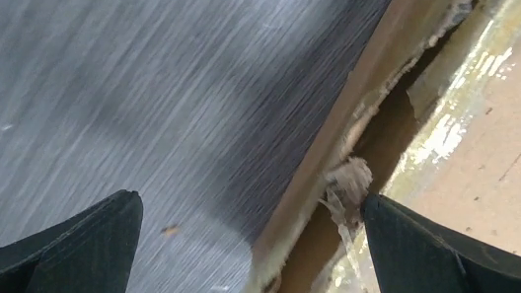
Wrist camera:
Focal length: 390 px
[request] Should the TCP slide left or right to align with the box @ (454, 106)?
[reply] right
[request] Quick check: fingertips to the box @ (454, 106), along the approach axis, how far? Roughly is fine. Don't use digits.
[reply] two centimetres
